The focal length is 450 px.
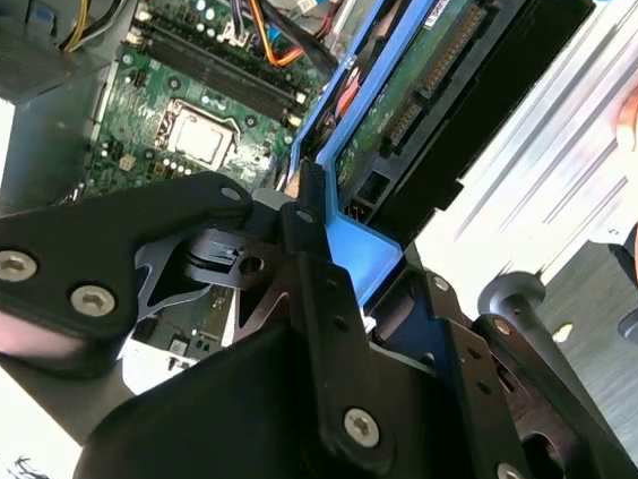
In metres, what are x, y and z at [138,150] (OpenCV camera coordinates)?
(-0.174, -0.086, 0.430)

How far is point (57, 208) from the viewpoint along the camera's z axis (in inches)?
3.07

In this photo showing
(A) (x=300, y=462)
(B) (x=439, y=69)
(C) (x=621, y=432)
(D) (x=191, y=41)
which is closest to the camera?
(A) (x=300, y=462)

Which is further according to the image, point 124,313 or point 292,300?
point 292,300

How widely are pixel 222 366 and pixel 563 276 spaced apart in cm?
169.9

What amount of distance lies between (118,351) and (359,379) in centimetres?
3.7

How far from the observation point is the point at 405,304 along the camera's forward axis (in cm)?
12.6

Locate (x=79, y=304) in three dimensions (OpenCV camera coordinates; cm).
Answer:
(-3.5, 0.9, 6.5)

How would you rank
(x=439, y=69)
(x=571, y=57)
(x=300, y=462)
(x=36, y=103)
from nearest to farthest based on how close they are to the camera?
1. (x=300, y=462)
2. (x=439, y=69)
3. (x=36, y=103)
4. (x=571, y=57)

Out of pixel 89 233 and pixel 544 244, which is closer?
pixel 89 233

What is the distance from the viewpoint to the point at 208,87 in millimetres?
397

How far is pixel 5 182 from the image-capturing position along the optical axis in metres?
0.299

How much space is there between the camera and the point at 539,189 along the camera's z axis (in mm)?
473

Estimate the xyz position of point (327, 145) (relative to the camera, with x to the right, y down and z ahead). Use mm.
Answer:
(3, -36, 172)

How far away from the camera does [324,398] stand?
0.215 feet

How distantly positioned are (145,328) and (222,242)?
0.952ft

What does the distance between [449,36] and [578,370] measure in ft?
6.631

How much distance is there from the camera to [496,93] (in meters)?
0.118

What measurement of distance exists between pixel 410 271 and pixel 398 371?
0.048 metres

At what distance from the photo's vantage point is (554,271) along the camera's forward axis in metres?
0.526

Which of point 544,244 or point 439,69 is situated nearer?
point 439,69

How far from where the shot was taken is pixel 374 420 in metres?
0.067

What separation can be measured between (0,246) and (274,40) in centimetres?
32.9
